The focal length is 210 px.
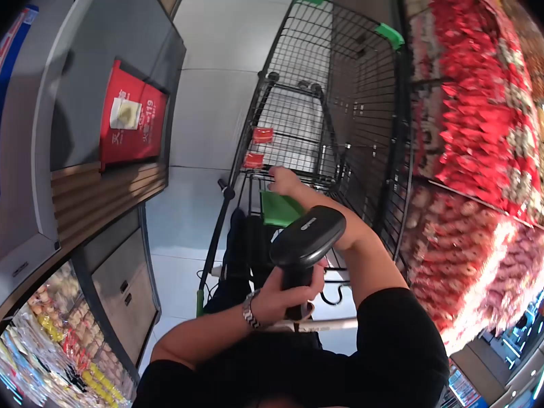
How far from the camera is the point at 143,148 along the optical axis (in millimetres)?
765

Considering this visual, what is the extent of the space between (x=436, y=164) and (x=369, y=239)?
285 millimetres

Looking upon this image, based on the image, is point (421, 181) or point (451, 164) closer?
point (451, 164)

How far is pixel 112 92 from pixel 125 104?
0.273 ft

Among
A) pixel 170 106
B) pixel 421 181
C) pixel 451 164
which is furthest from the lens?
pixel 170 106

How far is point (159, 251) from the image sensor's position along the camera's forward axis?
118.2cm

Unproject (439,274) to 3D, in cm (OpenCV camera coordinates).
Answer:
(40.0, 16.3, 35.9)

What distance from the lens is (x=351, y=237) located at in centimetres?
38.8

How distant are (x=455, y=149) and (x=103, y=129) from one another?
3.085ft

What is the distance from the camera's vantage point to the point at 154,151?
86.4 centimetres

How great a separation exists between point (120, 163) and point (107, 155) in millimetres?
95

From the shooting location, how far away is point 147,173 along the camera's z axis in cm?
78.9

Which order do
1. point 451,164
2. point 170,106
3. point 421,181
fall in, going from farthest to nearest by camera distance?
point 170,106 → point 421,181 → point 451,164

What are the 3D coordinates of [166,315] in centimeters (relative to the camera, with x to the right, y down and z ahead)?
(-81.6, 85.5, 130.0)

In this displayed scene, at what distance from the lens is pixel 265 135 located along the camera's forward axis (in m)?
0.723

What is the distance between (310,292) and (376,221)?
1.554ft

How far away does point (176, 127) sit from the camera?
1.019m

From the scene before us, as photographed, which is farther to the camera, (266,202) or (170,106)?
(170,106)

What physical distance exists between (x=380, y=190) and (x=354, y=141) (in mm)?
229

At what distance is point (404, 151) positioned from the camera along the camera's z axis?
1.633 feet

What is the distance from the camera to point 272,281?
0.274 meters

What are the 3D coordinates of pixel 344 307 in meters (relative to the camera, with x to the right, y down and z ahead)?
(0.150, 0.212, 0.375)
